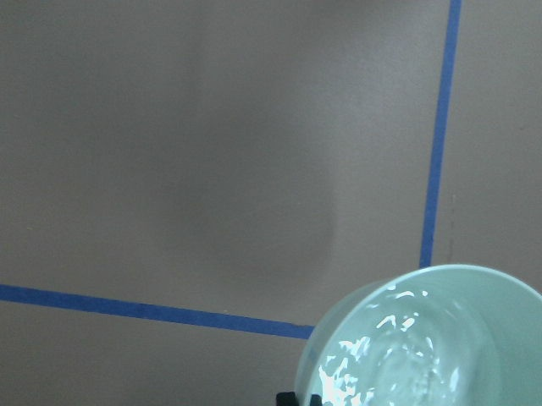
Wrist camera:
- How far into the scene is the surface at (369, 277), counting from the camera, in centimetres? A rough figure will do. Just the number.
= 30
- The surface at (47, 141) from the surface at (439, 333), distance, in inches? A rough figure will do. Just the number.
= 11
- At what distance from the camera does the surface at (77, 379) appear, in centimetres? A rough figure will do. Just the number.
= 26
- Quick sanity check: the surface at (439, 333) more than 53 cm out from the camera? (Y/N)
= N
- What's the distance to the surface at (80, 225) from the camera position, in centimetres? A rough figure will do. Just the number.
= 27
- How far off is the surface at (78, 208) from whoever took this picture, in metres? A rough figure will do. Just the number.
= 0.27
